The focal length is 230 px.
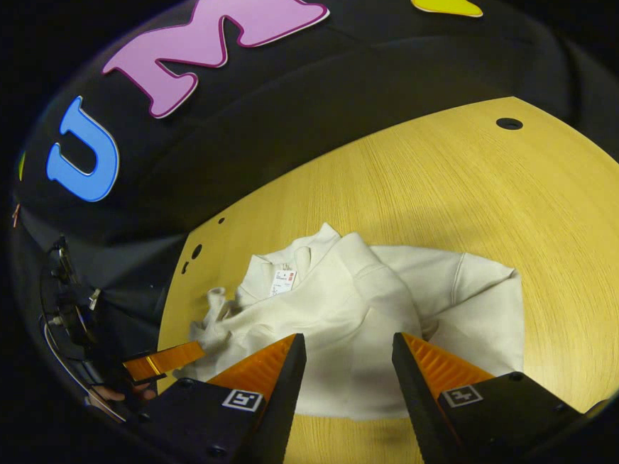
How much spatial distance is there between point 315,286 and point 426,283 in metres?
0.134

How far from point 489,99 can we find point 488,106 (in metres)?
0.054

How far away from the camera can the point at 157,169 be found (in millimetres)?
416

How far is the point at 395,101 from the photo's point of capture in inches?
15.21

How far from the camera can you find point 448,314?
163 millimetres

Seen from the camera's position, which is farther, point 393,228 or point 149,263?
point 149,263

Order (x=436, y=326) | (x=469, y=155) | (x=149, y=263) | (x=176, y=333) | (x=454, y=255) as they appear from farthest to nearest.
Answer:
(x=149, y=263) → (x=176, y=333) → (x=469, y=155) → (x=454, y=255) → (x=436, y=326)

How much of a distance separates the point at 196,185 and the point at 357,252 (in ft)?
1.508

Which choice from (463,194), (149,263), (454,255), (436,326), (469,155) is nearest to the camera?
(436,326)

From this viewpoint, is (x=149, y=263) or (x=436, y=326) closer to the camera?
(x=436, y=326)

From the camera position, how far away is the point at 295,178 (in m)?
0.523

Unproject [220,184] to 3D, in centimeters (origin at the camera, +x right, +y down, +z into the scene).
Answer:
(-23.1, -13.7, 54.4)

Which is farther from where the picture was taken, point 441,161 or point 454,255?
point 441,161

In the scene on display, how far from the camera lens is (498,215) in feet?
0.675

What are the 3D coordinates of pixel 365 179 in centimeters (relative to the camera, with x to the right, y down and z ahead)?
(9.8, -10.8, 38.7)

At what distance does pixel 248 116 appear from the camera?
38.7 cm

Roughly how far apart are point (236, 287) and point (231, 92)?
414 mm

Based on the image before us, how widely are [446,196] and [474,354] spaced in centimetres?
23.2

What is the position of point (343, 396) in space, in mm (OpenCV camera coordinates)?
(26, 182, 167)

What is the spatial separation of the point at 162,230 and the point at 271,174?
1.368 ft

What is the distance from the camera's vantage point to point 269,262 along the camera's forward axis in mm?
379

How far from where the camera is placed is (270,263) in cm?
37.5

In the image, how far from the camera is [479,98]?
34.9 cm
